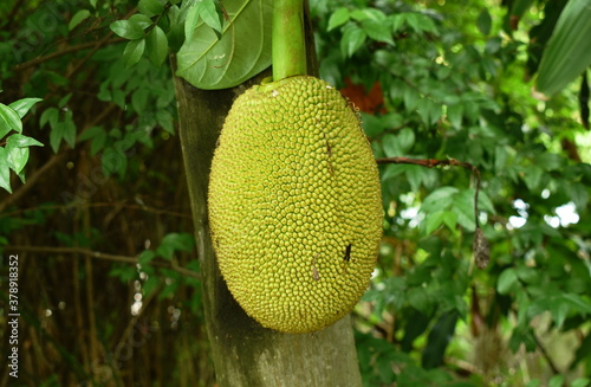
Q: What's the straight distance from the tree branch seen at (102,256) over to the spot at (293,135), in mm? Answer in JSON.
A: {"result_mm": 791}
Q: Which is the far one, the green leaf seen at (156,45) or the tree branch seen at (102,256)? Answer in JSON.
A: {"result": "tree branch"}
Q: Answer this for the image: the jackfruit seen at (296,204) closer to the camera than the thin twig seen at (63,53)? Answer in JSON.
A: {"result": true}
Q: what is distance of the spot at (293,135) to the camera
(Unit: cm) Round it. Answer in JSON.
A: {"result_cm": 117}
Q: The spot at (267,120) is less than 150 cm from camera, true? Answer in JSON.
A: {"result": true}
